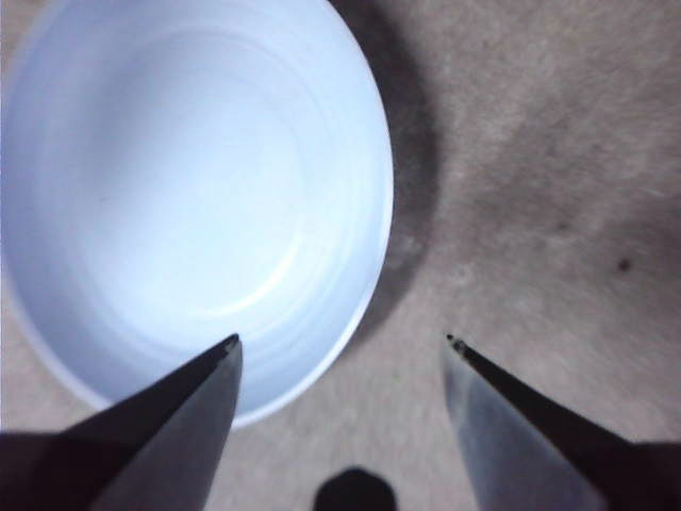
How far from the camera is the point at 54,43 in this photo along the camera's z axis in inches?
8.46

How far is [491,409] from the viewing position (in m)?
0.103

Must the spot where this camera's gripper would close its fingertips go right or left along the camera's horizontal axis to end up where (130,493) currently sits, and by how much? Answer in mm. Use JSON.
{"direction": "left", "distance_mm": 34}

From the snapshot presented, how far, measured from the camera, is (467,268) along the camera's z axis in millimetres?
188

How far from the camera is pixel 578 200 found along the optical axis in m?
0.173

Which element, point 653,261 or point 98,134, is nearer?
point 653,261

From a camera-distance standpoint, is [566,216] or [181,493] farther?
[566,216]

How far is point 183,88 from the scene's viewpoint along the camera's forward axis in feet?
0.714

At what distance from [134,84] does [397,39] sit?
0.404 feet

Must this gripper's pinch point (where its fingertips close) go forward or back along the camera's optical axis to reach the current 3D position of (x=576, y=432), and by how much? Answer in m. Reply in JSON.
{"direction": "back", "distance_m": 0.049}

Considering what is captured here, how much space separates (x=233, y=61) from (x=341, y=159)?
0.067m

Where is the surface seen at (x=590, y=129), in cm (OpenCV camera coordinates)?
(8.5, -4.4, 17.1)

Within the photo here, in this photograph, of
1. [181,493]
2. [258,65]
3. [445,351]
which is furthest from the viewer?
[258,65]

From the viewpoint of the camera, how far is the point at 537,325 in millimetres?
181

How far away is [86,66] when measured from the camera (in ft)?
0.728

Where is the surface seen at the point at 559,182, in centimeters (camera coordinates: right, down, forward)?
(7.6, -2.6, 17.5)

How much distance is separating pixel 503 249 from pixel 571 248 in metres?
0.023

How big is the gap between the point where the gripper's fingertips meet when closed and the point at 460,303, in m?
0.071

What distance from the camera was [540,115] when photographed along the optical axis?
176mm

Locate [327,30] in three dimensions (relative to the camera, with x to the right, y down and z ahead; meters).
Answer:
(-0.008, -0.081, 0.174)

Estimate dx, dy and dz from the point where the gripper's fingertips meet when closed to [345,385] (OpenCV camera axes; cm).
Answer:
(-0.2, 3.1, 7.4)

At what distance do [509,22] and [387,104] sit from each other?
0.052 meters

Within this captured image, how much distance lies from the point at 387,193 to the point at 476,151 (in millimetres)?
41

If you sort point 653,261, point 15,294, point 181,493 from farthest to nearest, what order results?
point 15,294
point 653,261
point 181,493

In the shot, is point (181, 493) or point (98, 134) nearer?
point (181, 493)

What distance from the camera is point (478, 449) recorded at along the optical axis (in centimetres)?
11.0

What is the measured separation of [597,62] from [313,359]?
0.149 meters
